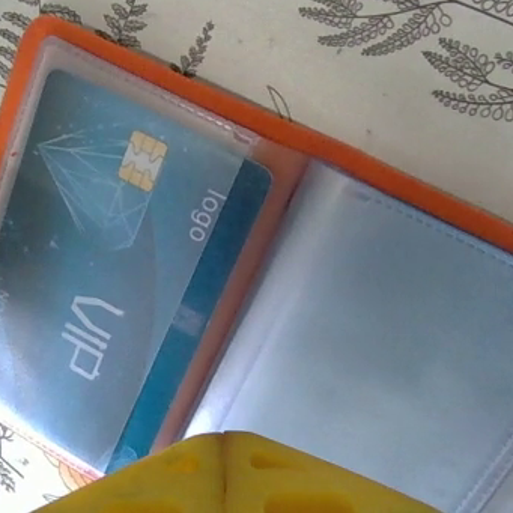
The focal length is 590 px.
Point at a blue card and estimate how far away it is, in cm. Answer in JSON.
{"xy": [124, 190], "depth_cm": 12.6}
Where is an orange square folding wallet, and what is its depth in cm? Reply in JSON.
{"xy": [184, 265], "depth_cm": 12.6}
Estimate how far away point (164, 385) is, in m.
0.134
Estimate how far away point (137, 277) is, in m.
0.129
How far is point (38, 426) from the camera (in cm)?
14.6
